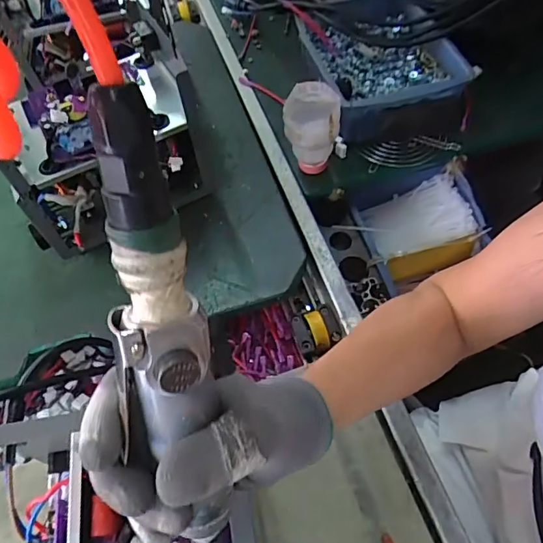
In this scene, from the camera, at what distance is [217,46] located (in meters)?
0.84

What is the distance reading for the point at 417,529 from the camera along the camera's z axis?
0.44 m

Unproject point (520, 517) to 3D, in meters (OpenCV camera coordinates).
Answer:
(0.246, 0.244, 0.482)

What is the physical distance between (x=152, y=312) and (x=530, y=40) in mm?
800

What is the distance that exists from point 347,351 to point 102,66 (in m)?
0.26

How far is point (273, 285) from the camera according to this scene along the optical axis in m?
0.56

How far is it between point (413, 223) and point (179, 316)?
550 millimetres

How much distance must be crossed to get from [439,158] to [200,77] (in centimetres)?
37.4

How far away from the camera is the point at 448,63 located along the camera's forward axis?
25.80 inches

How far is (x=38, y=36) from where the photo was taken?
0.66m

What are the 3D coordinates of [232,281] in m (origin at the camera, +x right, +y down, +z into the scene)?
(-0.046, 0.012, 0.573)

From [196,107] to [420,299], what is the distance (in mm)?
467

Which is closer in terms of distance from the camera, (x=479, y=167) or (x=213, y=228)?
(x=213, y=228)

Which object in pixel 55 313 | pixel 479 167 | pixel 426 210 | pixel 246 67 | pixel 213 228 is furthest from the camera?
pixel 479 167

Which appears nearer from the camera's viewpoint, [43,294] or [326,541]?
[326,541]

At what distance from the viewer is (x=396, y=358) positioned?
1.178 feet

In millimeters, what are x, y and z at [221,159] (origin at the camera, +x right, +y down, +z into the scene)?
(-69, -155, 670)

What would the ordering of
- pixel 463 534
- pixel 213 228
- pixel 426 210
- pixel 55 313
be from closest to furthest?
1. pixel 463 534
2. pixel 55 313
3. pixel 213 228
4. pixel 426 210

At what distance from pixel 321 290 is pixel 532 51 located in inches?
21.32

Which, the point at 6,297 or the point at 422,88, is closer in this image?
the point at 6,297

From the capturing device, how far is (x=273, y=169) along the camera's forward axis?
67.2 centimetres

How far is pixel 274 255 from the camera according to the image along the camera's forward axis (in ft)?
1.94

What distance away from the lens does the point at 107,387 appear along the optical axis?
231 mm
